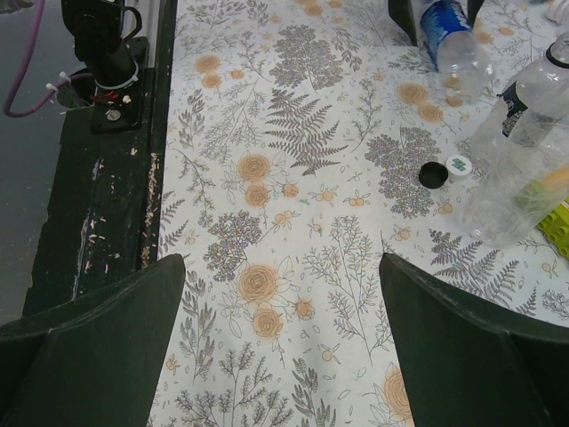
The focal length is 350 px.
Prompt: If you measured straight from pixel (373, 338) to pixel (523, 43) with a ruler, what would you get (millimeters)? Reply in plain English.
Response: Straight-line distance, pixel (373, 338) to pixel (523, 43): 481 mm.

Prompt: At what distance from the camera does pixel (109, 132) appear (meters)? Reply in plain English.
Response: In this image, the depth of pixel (109, 132) is roughly 0.480 m.

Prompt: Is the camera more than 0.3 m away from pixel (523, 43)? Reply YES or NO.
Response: YES

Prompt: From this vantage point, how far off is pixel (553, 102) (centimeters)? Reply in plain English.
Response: The camera is separated from pixel (553, 102) by 25.1 cm.

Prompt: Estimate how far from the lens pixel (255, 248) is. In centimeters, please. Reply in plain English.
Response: Looking through the camera, pixel (255, 248) is about 37.8 cm away.

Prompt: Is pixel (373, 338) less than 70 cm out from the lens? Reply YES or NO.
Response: YES

